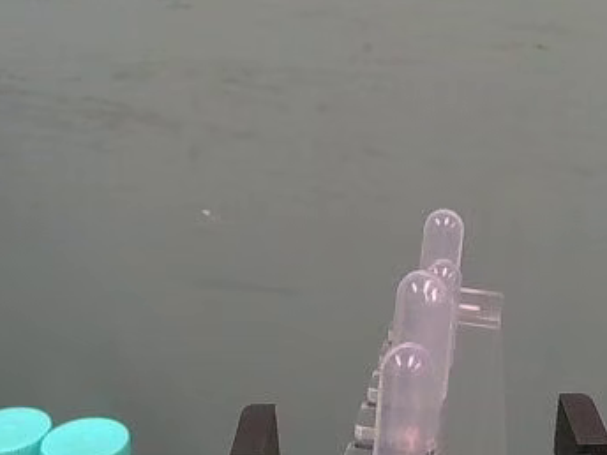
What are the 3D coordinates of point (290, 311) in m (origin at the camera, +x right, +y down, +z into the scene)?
(-0.014, 0.098, 0.835)

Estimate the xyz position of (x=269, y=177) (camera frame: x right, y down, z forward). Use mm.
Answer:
(-37, -57, 789)

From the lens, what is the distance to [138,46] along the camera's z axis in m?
0.780

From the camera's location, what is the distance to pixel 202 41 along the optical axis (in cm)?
76.0

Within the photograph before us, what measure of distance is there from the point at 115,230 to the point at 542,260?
0.495 m

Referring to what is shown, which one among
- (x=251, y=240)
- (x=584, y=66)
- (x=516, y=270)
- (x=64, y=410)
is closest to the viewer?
(x=584, y=66)

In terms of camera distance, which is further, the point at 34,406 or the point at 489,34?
the point at 34,406

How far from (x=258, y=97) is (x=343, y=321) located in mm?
276

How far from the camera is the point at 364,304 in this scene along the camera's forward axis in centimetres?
80.9

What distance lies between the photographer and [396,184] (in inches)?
29.67

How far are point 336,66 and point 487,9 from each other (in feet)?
0.552

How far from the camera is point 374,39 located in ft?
2.330

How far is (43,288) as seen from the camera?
902 mm

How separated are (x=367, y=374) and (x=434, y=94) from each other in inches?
13.57

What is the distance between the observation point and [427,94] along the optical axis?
71.3 cm

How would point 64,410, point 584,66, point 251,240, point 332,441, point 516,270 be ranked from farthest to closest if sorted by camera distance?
point 64,410
point 332,441
point 251,240
point 516,270
point 584,66

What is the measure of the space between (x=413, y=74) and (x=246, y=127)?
196 mm

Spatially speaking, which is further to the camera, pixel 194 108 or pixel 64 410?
pixel 64 410

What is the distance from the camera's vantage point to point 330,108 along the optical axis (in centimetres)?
74.6

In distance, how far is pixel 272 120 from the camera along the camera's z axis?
2.518 ft

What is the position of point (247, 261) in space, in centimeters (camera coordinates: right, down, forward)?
(-6.3, 3.9, 82.8)

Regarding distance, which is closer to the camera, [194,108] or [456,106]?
[456,106]

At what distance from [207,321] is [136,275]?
10.1 centimetres
